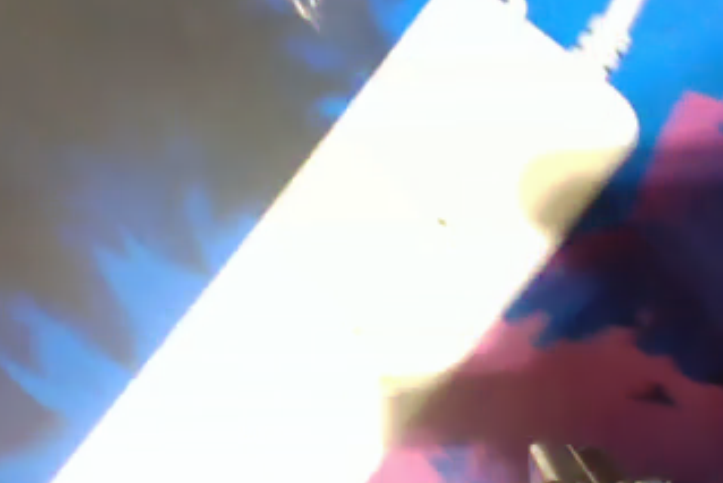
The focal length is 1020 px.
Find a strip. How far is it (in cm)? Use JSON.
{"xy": [361, 293], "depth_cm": 33.2}
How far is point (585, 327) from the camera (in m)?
0.33
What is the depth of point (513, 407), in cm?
33.9
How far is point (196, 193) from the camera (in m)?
0.33
